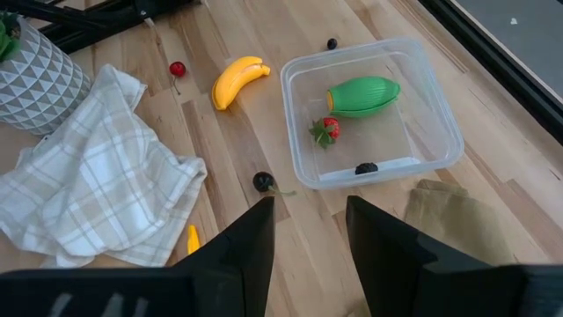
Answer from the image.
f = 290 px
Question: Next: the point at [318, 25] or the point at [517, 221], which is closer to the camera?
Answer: point at [517, 221]

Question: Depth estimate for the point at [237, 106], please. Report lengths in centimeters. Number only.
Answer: 41.7

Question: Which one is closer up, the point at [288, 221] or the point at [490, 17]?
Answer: point at [288, 221]

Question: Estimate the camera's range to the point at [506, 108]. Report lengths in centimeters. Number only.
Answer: 35.3

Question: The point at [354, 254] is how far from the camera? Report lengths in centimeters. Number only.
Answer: 9.4

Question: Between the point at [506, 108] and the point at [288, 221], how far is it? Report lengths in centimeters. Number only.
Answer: 30.6

